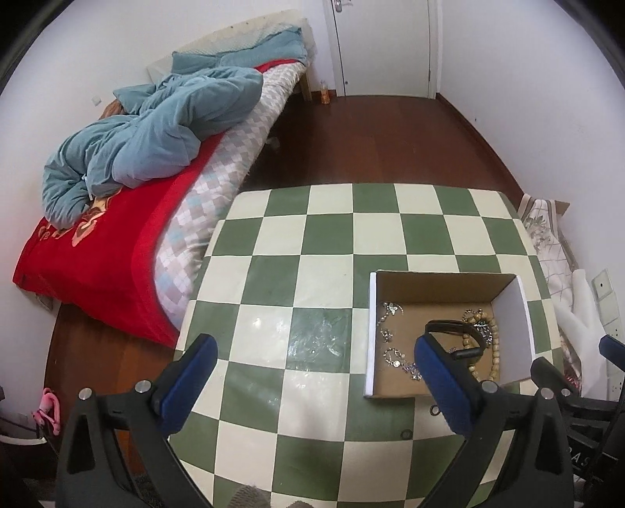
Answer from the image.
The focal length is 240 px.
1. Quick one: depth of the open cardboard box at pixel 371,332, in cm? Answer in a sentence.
I'd say 19.9 centimeters.
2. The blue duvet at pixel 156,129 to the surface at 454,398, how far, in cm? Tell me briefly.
About 58.7 centimeters apart.
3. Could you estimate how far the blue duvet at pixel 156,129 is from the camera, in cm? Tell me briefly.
About 36.1 centimeters.
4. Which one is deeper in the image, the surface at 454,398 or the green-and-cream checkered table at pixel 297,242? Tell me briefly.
Probably the green-and-cream checkered table at pixel 297,242.
